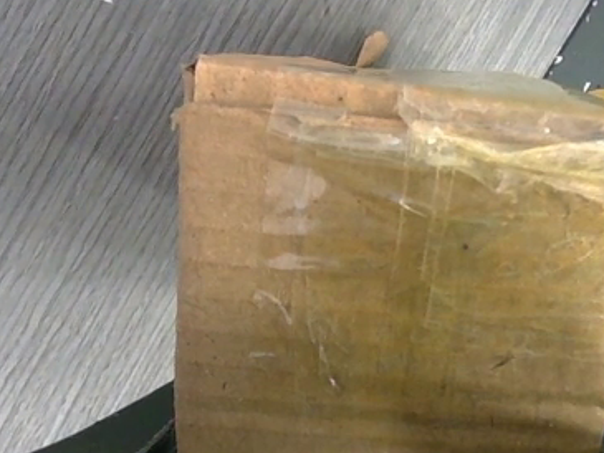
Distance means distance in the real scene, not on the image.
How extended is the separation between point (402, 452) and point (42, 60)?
0.153 metres

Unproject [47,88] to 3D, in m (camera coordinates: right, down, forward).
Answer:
(-0.068, -0.037, 0.189)

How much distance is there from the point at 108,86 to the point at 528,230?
15.6 centimetres

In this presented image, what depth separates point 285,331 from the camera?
2.91 inches

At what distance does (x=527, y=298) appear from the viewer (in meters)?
0.071

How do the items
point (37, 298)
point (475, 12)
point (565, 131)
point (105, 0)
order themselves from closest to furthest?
point (565, 131), point (105, 0), point (37, 298), point (475, 12)

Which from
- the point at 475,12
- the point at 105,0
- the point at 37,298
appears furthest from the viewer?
the point at 475,12

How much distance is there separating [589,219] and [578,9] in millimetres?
256

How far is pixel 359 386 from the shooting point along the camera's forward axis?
7.4 centimetres

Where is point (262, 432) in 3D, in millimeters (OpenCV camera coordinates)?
(-5, 24, 77)

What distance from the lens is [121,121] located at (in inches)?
7.96

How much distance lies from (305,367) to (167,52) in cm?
14.9

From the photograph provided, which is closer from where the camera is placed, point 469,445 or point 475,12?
point 469,445

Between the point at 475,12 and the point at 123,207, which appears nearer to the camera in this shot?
the point at 123,207

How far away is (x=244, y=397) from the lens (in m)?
0.076

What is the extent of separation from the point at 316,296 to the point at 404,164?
0.018 m

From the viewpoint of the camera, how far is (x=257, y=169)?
0.070 meters

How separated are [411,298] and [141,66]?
15.0cm

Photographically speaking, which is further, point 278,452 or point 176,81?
point 176,81

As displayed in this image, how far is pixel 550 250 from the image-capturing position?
0.069 m

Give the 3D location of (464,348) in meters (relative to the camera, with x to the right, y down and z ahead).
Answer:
(0.019, 0.014, 0.072)

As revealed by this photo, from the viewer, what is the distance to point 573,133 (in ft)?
0.216

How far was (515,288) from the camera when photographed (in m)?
0.070
